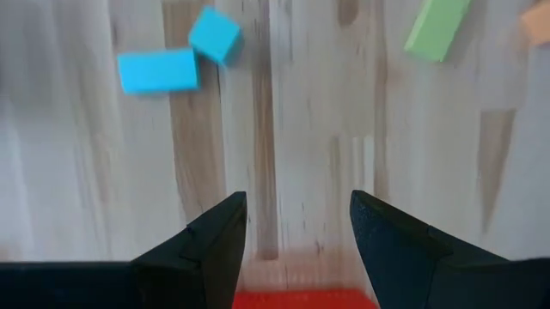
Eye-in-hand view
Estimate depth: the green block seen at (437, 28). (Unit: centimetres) 22.0
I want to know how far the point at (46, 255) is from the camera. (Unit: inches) 10.0
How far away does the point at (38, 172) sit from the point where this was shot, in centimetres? 24.3
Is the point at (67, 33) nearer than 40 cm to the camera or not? yes
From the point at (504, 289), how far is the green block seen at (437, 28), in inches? 9.2
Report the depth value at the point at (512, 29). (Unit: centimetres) 23.3
